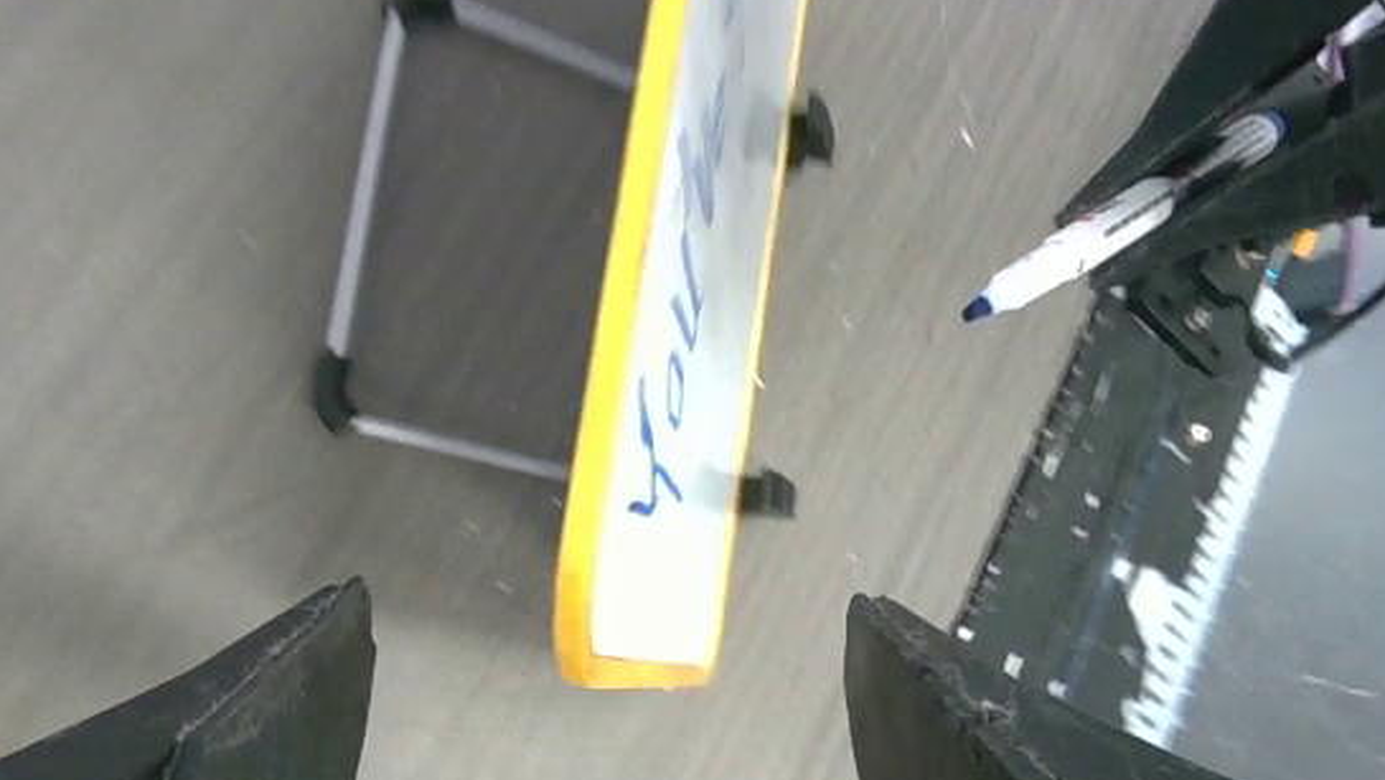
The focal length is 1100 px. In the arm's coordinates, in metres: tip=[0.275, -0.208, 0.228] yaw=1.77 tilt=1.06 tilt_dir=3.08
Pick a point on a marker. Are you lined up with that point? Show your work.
Marker: at (1134, 212)
Where the gripper would land, going straight down: (329, 621)
Gap right in the picture ≈ 0.131 m
Gap up in the picture ≈ 0.085 m
Picture right, in the arm's axes = (cos(yaw), sin(yaw)) = (cos(1.77), sin(1.77)) = (-0.198, 0.980)
Picture up, in the arm's axes = (-sin(yaw), cos(yaw)) = (-0.980, -0.198)
Move = gap right × picture right + gap up × picture up = 0.131 × (-0.198, 0.980) + 0.085 × (-0.980, -0.198) = (-0.109, 0.112) m
New position = tip + move = (0.275, -0.208) + (-0.109, 0.112) = (0.166, -0.096) m
Length of the move = √((-0.109)² + 0.112²) = 0.156 m
Lined up (within 0.02 m)? 0.156 ≥ 0.02, so no
